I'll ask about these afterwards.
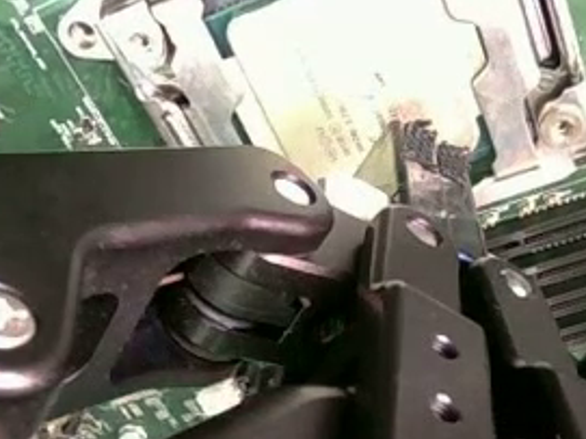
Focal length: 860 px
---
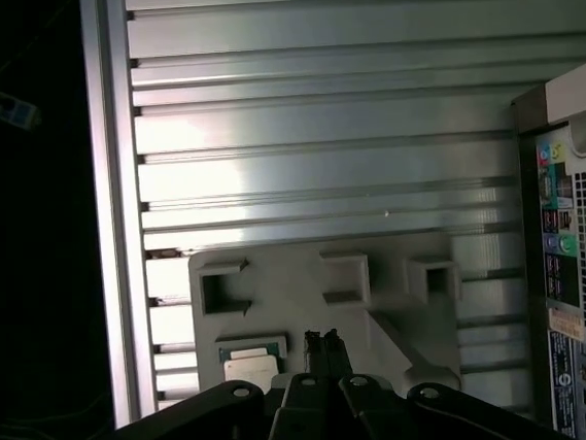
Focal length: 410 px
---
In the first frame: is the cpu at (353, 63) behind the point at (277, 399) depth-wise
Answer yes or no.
Yes.
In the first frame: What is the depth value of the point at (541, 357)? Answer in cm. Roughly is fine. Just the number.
11
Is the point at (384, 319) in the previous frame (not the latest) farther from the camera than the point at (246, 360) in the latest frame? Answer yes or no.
No.
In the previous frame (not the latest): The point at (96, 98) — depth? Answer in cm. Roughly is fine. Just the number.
19
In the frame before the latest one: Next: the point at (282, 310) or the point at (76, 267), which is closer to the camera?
point at (76, 267)
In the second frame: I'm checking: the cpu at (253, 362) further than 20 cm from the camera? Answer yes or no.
Yes.
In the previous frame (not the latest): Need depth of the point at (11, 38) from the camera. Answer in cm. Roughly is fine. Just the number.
18
